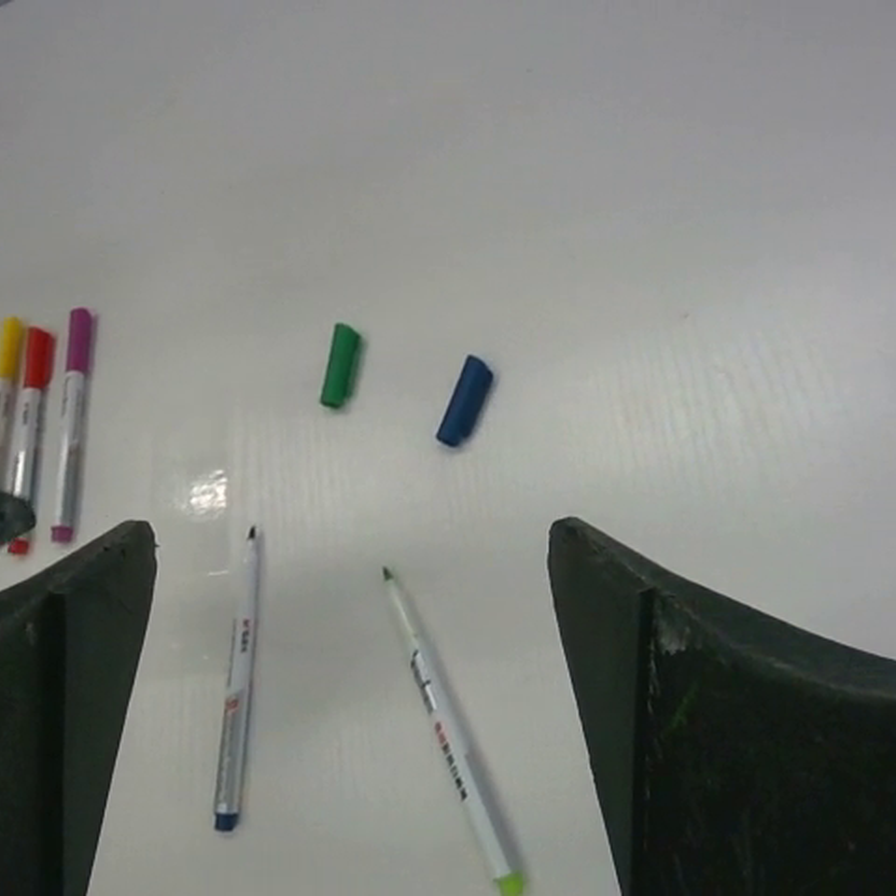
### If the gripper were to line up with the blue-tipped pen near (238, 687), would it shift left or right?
left

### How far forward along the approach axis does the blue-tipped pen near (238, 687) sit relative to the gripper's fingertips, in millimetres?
46

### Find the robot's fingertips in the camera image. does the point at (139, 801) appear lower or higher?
lower

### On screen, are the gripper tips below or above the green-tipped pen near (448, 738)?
above

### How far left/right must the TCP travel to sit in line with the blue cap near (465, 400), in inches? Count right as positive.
+2.0

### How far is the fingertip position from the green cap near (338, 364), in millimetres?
218

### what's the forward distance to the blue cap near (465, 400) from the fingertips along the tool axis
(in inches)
5.7

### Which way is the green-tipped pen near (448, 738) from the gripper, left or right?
right

